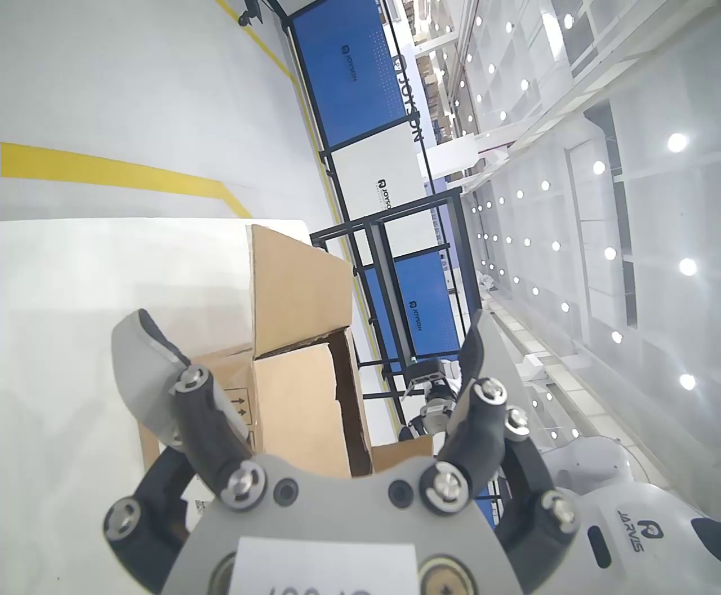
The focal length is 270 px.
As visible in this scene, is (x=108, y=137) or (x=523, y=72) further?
(x=523, y=72)

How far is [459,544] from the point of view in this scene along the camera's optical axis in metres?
0.05

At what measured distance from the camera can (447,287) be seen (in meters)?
3.03

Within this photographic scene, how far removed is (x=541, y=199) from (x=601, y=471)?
547.7 cm

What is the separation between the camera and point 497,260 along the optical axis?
18.000 feet

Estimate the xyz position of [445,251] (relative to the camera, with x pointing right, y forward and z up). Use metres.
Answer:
(1.117, 2.960, 0.557)

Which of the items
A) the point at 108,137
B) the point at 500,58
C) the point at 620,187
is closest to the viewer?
the point at 108,137

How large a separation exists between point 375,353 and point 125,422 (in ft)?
10.65

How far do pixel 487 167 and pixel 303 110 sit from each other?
352.8cm

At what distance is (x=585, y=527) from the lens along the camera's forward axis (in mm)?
406

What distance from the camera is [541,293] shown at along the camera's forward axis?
5065mm

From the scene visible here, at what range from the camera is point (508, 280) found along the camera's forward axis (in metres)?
5.45

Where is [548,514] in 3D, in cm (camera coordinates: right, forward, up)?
(5.0, 6.1, -5.2)

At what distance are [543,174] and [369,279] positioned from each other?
383.6cm

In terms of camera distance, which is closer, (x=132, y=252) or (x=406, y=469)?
(x=406, y=469)

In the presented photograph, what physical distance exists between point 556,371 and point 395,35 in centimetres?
546.8

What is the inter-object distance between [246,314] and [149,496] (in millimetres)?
438

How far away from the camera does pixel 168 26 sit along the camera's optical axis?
1241mm

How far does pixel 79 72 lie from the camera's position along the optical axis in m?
0.82

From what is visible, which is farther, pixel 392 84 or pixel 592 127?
pixel 592 127

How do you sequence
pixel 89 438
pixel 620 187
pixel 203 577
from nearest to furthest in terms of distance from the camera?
pixel 203 577 → pixel 89 438 → pixel 620 187

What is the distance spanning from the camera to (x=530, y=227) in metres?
4.96

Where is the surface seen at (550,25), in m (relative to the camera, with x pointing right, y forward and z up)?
(2.577, 2.961, 3.463)
